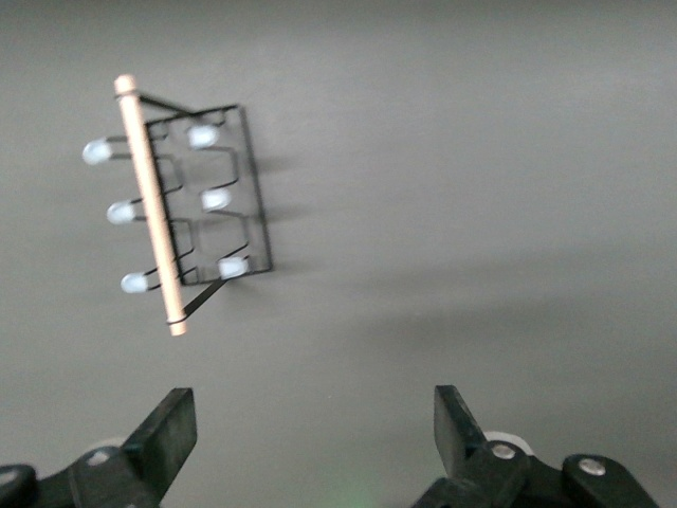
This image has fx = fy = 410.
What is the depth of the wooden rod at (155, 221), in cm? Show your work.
Actual span: about 25.4 cm
Endpoints: (123, 75), (181, 334)
Span in pixels = sqrt((181 - 123)^2 + (334 - 75)^2) = 265 px
Distance = focal length * actual span / span in pixels = 410 * 25.4 / 265 = 39.3 cm
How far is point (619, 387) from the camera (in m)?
0.617
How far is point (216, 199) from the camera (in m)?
0.416
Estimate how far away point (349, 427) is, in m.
0.634
